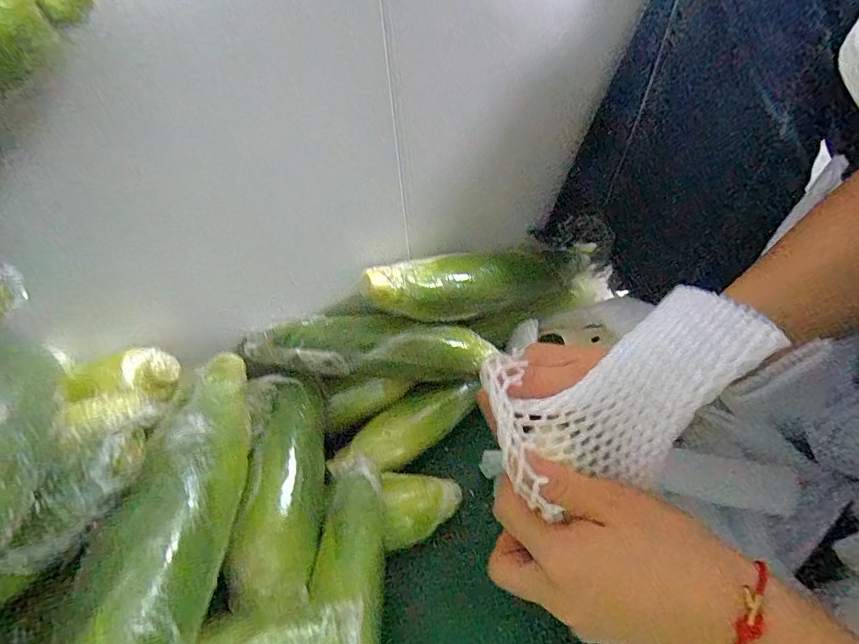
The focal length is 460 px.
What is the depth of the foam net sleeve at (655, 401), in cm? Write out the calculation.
Opposite edges: (499, 445), (789, 338)
Physical size ≈ 15.6 cm
Size in the image = √((789 - 499)² + (445 - 338)²) = 309 px
Distance from the camera = focal length × physical size / size in the image = 460 × 15.6 / 309 = 23.2 cm
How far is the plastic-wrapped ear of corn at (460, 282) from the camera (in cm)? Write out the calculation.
Opposite edges: (362, 280), (582, 267)
Physical size ≈ 21.1 cm
Size in the image = √((582 - 362)² + (280 - 267)²) = 220 px
Distance from the camera = focal length × physical size / size in the image = 460 × 21.1 / 220 = 44.1 cm
